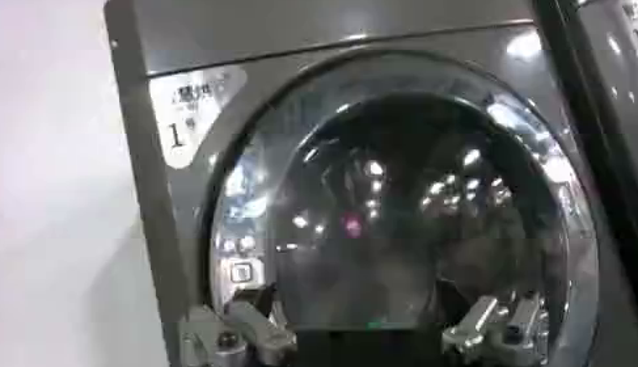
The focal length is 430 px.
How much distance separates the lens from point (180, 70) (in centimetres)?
55.2

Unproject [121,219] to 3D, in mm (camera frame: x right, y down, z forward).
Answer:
(-535, 98, 1189)

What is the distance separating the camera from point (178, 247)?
1.727 ft

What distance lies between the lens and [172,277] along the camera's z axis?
1.735ft

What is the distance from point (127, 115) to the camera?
22.03 inches

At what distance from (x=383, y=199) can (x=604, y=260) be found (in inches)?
15.12

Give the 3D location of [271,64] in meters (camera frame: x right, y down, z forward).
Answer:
(-0.061, -0.154, 0.565)

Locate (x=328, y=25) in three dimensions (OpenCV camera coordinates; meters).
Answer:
(0.013, -0.219, 0.601)

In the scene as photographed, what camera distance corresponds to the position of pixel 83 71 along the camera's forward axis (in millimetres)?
1261

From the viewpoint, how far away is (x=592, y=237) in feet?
2.001

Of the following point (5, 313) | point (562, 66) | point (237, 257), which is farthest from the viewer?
point (5, 313)

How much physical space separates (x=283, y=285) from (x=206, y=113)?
239 millimetres

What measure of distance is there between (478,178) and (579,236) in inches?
6.54

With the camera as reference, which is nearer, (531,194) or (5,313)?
(531,194)

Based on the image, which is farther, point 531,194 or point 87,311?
point 87,311

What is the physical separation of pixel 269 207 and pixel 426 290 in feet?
0.818

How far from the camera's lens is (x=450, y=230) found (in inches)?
24.37

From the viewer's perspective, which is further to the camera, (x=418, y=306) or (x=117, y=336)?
(x=117, y=336)

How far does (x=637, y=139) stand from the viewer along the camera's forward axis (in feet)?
2.301

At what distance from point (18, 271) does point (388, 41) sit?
1.081 m

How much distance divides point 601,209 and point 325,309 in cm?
47.8

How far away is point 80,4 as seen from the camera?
1.305m

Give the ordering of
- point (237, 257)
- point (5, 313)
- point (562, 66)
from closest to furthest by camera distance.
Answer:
point (237, 257) → point (562, 66) → point (5, 313)
